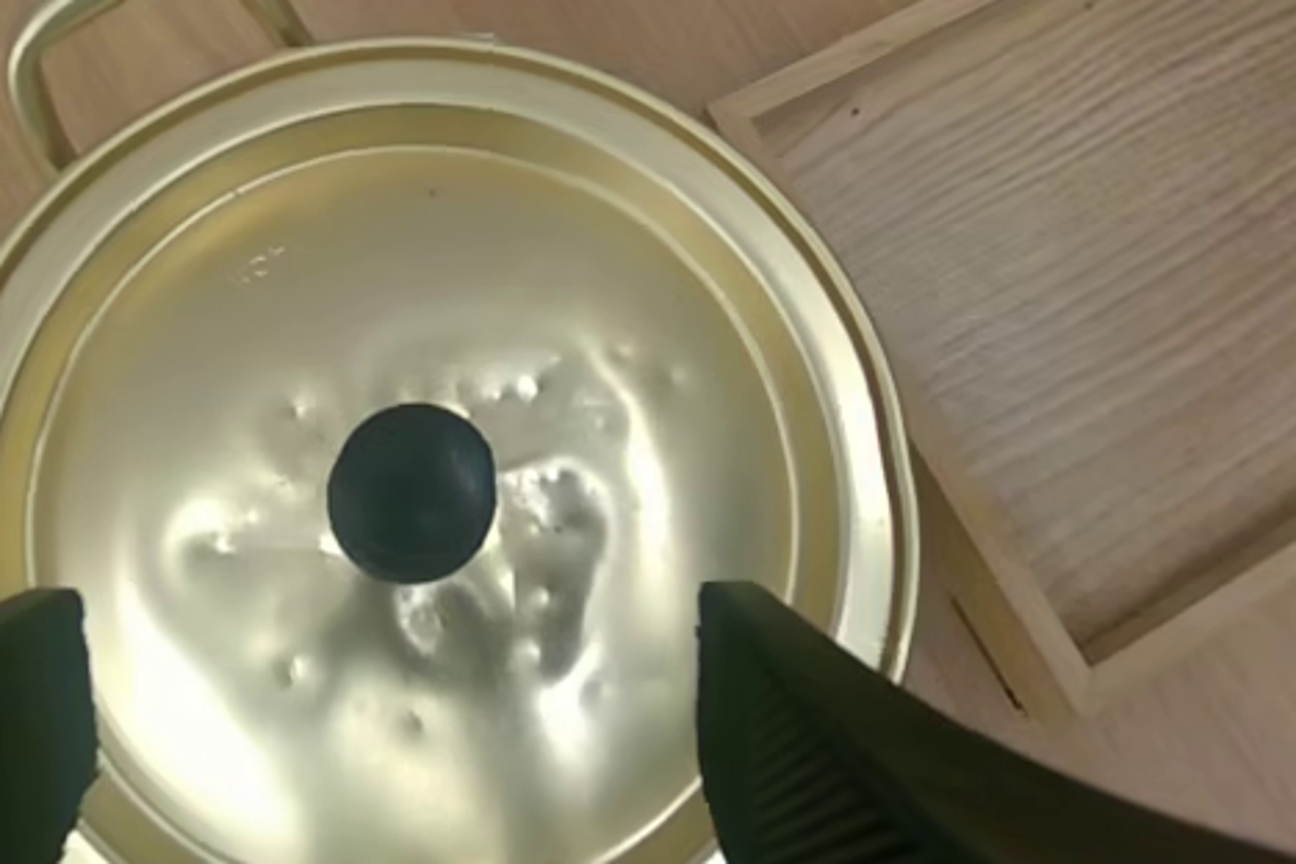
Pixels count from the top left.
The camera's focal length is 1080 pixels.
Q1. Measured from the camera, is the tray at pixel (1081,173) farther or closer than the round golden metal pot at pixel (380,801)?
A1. farther

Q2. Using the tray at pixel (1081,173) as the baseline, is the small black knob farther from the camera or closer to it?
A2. closer

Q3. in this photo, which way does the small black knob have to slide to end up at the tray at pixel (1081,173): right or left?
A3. right

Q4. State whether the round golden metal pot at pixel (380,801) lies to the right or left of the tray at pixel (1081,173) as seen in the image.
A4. left

